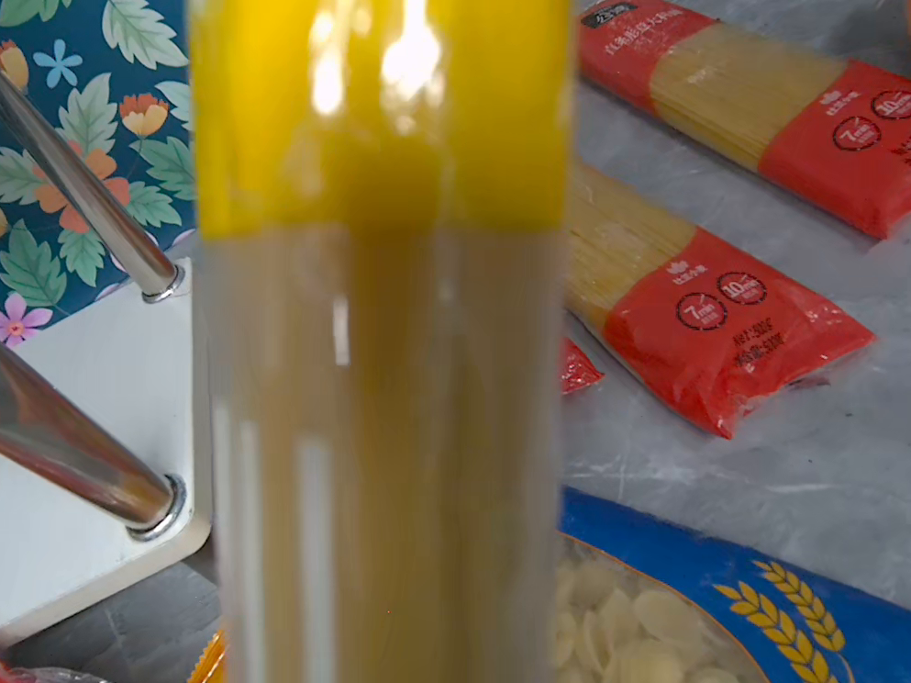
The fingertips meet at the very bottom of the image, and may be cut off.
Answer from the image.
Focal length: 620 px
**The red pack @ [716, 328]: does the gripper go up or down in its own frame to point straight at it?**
down

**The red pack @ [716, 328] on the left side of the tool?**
no

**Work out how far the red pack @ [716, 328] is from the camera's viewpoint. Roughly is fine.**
273mm

